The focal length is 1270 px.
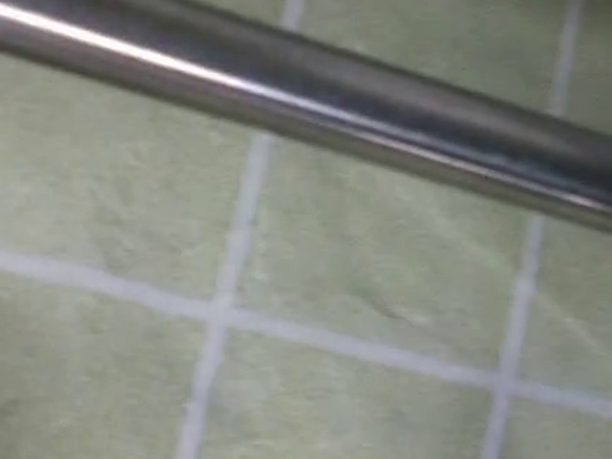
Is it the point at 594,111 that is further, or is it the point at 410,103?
the point at 594,111

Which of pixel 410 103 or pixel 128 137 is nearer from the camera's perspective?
pixel 410 103

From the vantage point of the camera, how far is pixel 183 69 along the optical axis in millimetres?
139

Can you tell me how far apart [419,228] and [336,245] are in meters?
0.014

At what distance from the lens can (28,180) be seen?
0.197 metres

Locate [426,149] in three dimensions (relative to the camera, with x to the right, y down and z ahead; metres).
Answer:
(0.014, -0.009, 0.145)

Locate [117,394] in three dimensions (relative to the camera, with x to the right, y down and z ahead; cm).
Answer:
(-2.8, 2.5, 19.5)

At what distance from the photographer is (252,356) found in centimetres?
20.0

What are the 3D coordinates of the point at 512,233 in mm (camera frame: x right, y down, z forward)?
(35, 1, 212)

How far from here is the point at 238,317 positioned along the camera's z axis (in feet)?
0.657

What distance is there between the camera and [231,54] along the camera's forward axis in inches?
5.52

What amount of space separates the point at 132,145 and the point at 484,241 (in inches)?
2.30

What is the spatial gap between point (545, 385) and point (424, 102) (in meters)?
0.080

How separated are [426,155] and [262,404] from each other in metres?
0.068

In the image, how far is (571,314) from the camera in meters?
0.212

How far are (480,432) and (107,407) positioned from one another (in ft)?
0.193

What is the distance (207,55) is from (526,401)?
96 mm

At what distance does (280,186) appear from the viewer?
0.205 meters

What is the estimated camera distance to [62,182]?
0.198m

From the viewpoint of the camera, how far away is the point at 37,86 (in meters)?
0.199
